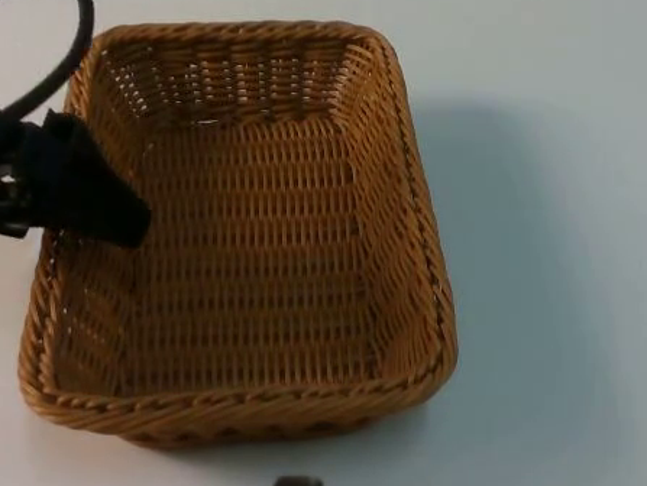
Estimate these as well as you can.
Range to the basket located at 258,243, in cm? 52.5 centimeters.
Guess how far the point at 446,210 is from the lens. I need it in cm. 55.3 centimeters.
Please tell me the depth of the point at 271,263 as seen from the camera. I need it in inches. 20.2 inches.
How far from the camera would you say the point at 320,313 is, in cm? 48.6 centimeters.
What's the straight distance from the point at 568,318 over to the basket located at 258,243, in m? 0.184 meters.
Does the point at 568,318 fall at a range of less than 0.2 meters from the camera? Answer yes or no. No.
